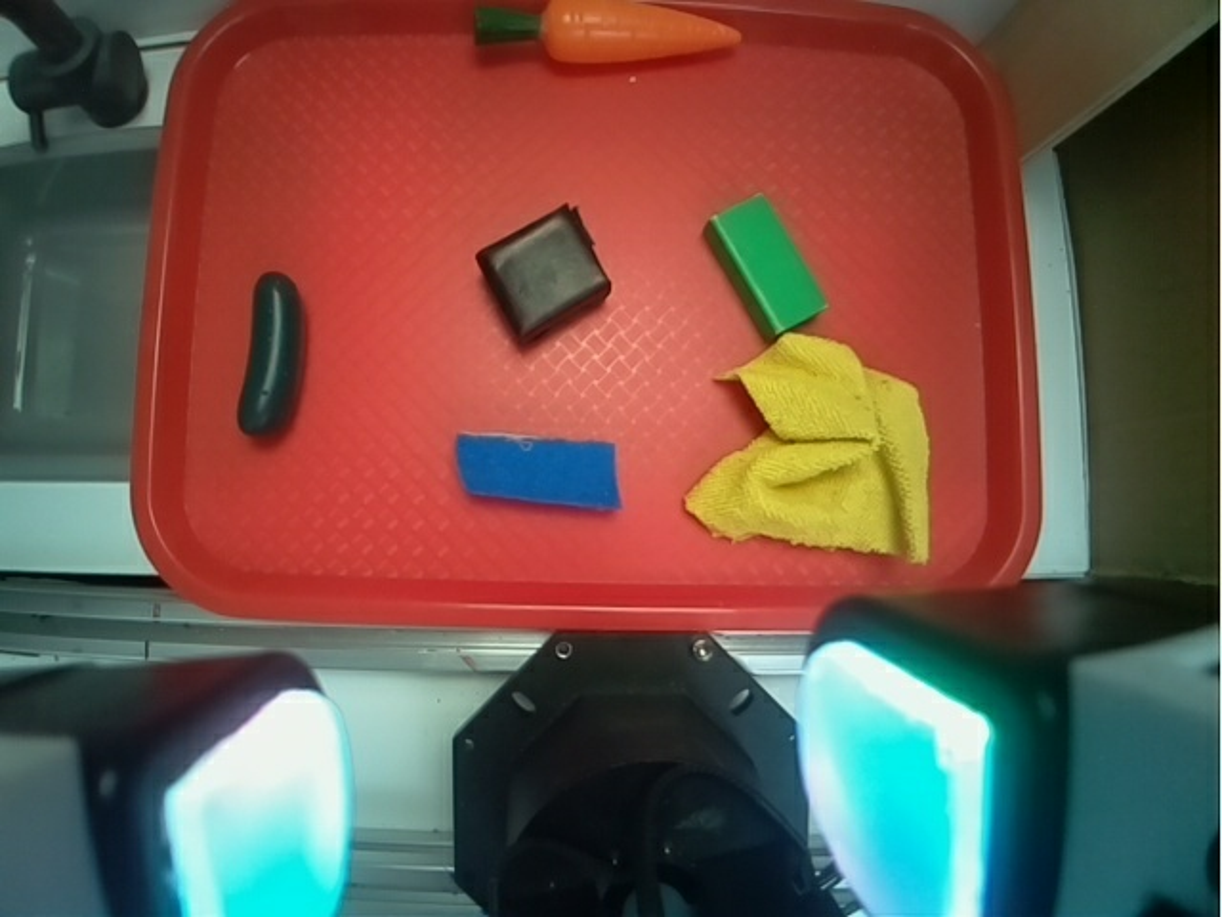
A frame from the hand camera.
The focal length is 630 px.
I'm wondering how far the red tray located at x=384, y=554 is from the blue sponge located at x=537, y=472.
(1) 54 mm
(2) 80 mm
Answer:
(2) 80 mm
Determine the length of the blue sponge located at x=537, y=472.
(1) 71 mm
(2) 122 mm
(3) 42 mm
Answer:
(1) 71 mm
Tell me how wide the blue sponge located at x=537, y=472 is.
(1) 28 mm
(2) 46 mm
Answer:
(1) 28 mm
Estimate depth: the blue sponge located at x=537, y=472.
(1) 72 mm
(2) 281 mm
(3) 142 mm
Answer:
(2) 281 mm
